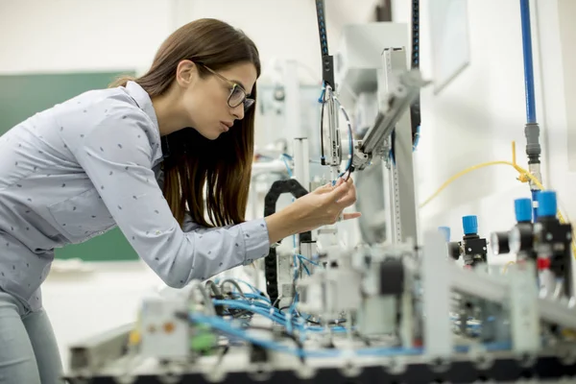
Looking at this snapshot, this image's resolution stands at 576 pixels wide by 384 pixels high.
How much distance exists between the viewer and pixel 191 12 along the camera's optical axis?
359 cm

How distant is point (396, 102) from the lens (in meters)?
0.77

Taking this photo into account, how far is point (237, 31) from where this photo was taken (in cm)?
129

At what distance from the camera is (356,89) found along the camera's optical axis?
2674 millimetres

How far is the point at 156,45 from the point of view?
3.57 meters

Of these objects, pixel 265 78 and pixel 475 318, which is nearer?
pixel 475 318

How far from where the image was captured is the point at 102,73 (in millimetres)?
3512

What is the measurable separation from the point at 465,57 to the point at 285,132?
3.19ft

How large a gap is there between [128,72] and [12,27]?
83 centimetres

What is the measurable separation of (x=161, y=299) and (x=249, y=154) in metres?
0.97

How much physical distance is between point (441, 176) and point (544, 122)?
1096 millimetres

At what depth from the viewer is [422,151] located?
2.91 meters

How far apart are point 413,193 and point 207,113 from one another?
1.71 ft

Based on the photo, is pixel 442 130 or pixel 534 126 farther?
pixel 442 130

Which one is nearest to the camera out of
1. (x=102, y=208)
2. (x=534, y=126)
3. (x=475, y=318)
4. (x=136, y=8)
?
(x=475, y=318)

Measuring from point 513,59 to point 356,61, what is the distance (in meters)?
0.72

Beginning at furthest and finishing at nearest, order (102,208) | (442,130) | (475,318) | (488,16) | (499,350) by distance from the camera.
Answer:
(442,130)
(488,16)
(102,208)
(475,318)
(499,350)

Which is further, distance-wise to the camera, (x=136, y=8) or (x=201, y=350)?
(x=136, y=8)

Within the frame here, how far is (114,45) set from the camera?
3.56 meters

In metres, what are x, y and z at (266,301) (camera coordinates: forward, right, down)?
(1.25, -0.05, 0.26)

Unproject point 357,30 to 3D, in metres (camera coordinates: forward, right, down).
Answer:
(2.28, 0.30, -0.69)

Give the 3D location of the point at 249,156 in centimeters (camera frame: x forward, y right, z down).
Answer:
(156, -11, -10)

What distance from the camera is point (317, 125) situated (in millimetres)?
3012
